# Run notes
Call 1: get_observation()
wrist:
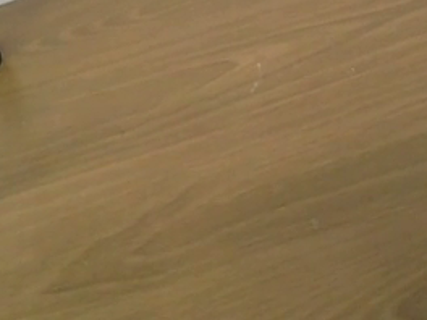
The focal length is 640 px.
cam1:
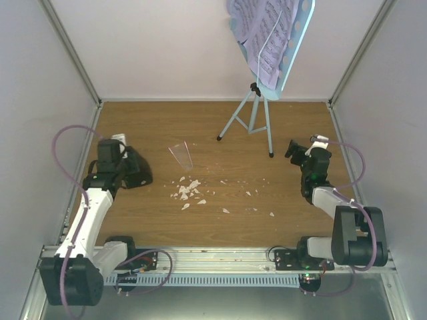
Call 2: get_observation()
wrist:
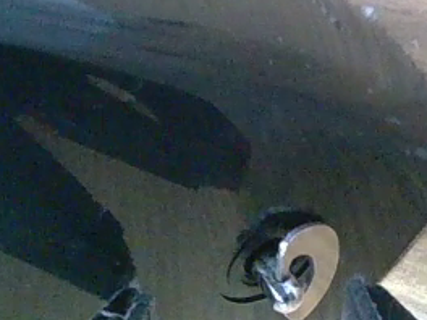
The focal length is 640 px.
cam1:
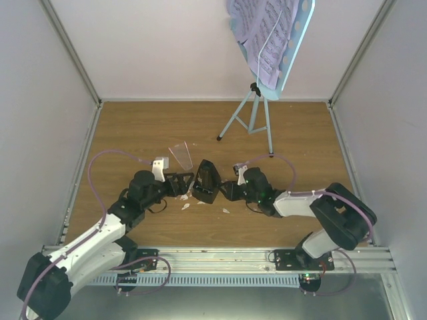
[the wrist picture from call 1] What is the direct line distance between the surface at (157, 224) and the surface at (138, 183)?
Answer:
2.7 cm
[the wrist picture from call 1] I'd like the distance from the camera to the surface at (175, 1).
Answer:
38.7 cm
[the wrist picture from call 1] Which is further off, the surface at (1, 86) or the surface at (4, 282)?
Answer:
the surface at (1, 86)
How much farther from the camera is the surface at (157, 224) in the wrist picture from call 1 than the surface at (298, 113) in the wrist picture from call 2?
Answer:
18.9 cm
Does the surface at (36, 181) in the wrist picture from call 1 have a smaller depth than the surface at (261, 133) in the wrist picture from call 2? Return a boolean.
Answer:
false
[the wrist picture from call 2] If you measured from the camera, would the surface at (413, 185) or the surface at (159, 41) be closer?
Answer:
the surface at (159, 41)
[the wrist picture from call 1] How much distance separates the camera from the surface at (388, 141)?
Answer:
27.6 cm
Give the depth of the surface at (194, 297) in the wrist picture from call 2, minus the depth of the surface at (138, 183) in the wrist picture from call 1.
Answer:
-19.4 cm
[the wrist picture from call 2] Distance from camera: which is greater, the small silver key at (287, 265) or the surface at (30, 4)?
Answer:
the small silver key at (287, 265)
